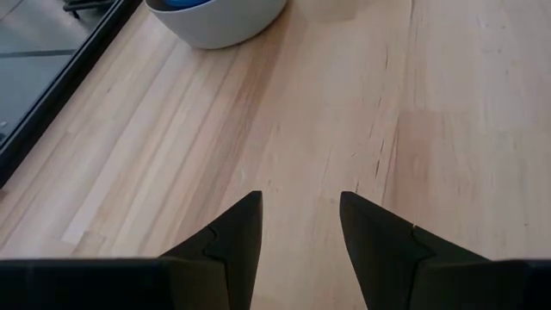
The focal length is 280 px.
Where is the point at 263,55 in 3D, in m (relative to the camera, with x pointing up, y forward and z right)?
(0.102, 0.278, -0.015)

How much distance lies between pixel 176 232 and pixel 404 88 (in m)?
0.200

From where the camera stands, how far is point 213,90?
274 mm

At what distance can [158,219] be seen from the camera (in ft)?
0.711

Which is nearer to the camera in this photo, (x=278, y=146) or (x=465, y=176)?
(x=465, y=176)

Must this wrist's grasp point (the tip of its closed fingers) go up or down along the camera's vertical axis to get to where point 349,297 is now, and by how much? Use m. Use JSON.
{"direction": "down", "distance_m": 0.057}

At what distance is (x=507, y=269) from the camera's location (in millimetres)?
38

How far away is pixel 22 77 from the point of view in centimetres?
267.1

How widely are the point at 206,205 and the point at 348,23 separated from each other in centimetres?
20.9

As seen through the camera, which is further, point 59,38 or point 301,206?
point 59,38

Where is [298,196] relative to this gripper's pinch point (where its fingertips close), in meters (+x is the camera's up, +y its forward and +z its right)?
(-0.007, 0.080, 0.004)

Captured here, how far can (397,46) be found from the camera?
230 mm

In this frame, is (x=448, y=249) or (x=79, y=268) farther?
(x=448, y=249)

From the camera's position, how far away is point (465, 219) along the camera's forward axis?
0.152 m

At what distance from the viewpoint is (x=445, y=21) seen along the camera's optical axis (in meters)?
0.228

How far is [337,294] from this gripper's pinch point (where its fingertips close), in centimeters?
7.5

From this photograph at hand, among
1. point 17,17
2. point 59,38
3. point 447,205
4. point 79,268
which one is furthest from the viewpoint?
point 17,17

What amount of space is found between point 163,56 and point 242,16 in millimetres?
128

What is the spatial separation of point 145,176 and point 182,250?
202 millimetres

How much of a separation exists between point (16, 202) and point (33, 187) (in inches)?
0.79

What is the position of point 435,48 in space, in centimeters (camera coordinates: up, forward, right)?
(8.6, 21.7, 12.4)

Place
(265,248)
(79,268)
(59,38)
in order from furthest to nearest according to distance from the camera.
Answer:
(59,38) → (265,248) → (79,268)

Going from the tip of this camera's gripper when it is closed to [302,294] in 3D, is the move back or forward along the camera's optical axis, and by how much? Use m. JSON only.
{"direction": "forward", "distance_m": 0.049}

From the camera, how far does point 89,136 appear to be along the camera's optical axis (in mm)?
301

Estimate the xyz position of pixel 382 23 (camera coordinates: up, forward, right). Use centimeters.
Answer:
(12.0, 24.9, 9.4)

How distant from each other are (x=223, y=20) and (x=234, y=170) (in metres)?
0.147

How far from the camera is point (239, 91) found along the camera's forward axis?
0.261 meters
